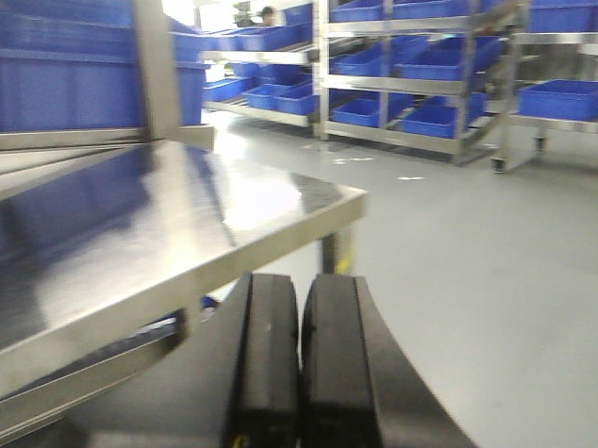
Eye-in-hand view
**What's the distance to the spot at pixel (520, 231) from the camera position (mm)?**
~2326 mm

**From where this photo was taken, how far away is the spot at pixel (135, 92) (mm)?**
~898 mm

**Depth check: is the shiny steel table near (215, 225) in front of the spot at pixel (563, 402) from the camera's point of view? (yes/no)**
yes

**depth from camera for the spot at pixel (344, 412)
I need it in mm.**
~76 mm

